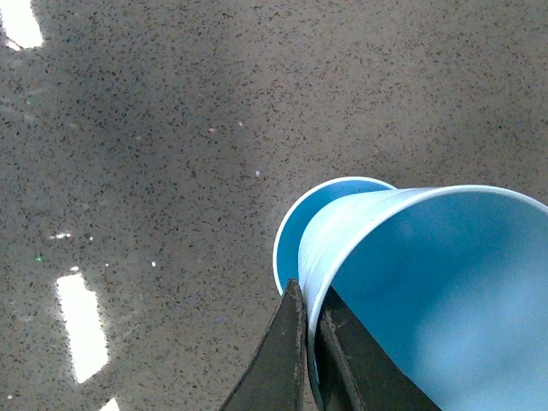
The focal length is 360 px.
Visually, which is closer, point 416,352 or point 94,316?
point 416,352

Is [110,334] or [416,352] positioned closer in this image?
[416,352]

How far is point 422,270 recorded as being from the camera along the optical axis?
0.15m

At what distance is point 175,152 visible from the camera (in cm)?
23.6

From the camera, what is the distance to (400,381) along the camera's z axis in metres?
0.06

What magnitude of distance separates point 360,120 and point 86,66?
182 millimetres

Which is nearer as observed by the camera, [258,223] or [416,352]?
[416,352]

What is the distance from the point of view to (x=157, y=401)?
233mm

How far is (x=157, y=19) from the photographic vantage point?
0.771ft

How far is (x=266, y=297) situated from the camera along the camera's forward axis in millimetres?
239

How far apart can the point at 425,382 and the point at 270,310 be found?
0.12 metres

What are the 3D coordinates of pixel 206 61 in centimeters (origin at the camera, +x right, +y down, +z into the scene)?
(-4.4, -9.5, 23.8)

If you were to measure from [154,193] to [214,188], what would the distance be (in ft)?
0.13

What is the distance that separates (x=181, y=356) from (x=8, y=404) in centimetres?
11.0

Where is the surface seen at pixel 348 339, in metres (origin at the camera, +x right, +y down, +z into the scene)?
(0.015, 0.028, 0.074)

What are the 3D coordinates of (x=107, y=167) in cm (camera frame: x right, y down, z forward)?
(-10.7, -2.5, 23.2)

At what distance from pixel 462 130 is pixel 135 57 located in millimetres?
227

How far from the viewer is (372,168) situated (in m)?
0.25

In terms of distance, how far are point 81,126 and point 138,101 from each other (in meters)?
0.04

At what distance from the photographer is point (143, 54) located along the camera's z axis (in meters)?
0.23

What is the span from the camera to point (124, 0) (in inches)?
9.19
